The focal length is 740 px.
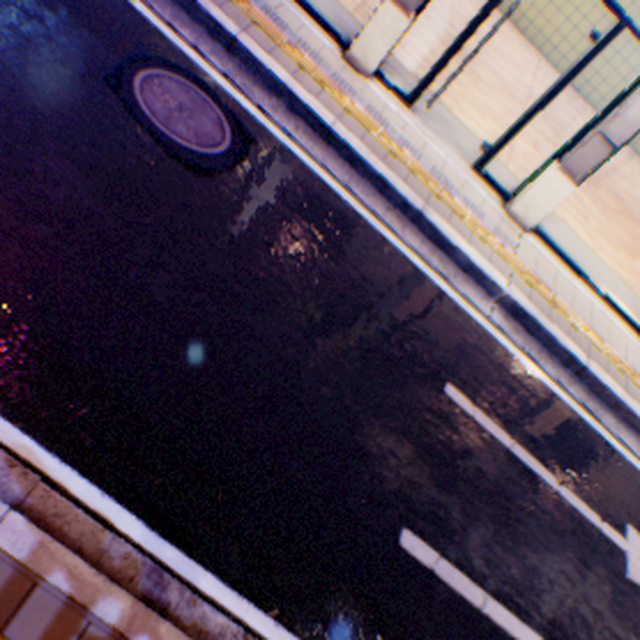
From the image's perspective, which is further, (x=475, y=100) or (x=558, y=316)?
(x=475, y=100)

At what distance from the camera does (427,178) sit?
31.7 feet

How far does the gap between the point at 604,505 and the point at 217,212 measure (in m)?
5.15

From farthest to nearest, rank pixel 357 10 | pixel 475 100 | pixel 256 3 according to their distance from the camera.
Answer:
pixel 475 100 → pixel 357 10 → pixel 256 3

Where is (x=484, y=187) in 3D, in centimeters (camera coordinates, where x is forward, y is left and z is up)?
(1071, -215, 163)

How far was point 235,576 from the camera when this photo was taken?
4.55m

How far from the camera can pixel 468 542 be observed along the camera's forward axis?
626cm

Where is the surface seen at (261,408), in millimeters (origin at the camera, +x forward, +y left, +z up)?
(5681, 468, -719)

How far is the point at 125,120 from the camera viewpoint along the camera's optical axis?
6.87m

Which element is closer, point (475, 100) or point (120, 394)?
point (120, 394)

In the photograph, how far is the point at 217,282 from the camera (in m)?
6.30

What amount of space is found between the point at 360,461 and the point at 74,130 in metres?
3.59

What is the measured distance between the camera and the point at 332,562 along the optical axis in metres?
5.14

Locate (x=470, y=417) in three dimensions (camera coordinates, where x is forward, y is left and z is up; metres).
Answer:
(7.47, -1.49, -1.03)

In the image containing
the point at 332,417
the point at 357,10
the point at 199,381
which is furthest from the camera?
the point at 357,10

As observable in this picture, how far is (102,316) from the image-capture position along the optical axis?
5.25m

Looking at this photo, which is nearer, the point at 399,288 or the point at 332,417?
the point at 332,417

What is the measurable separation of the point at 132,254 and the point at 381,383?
2.51m

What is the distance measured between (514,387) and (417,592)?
11.4 feet

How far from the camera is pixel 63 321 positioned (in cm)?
501

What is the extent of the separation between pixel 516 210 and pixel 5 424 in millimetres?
7894

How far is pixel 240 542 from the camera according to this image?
475 centimetres

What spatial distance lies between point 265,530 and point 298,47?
648 centimetres
